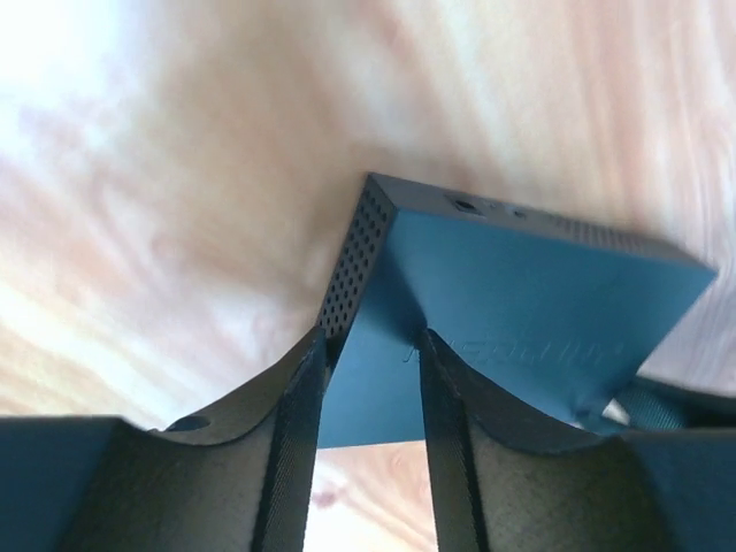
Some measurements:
distance camera to pixel <265, 472> (metres)	0.07
distance from camera to pixel <470, 305> (metres)	0.15
pixel <301, 123> vs pixel <691, 300> closest	pixel <301, 123>
pixel <648, 354> depth estimate (metres)	0.20
